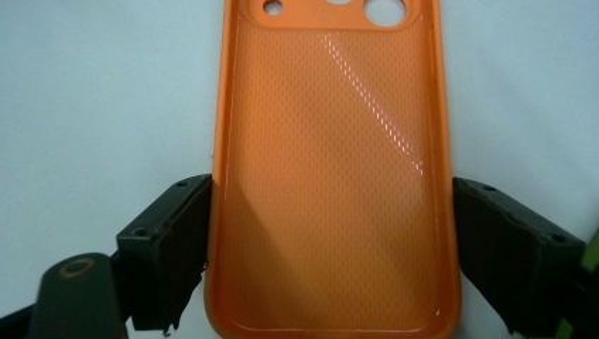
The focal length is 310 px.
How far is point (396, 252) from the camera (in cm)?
8.7
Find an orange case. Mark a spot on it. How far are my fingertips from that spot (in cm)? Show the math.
Where the fingertips would meet: pixel (323, 187), depth ≈ 11.2 cm
Orange case: pixel (334, 252), depth ≈ 8.7 cm
Forward = object depth − fingertip depth = 8.7 − 11.2 = -2.5 cm
Right of the fingertips ≈ 0.1 cm
Down from the fingertips ≈ 1.7 cm
Straight-line distance = √(forward² + right² + down²) = √((-2.5)² + 0.1² + 1.7²) = 3.0 cm
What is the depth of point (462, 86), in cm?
11.5
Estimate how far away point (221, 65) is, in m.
0.097
